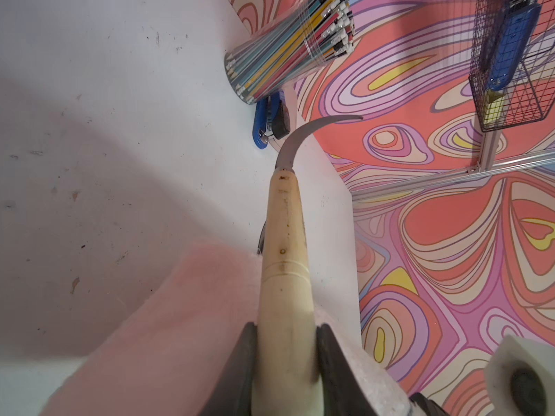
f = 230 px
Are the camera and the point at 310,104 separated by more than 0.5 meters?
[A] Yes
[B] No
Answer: [A]
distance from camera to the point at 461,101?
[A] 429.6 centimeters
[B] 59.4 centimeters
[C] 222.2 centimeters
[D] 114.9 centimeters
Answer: [B]
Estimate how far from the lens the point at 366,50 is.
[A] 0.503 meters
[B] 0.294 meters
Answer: [A]
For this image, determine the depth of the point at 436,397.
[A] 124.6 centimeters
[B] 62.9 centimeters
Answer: [B]
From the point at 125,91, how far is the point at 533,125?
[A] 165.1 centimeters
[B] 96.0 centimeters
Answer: [B]
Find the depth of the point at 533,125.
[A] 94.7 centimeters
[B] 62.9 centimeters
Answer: [B]
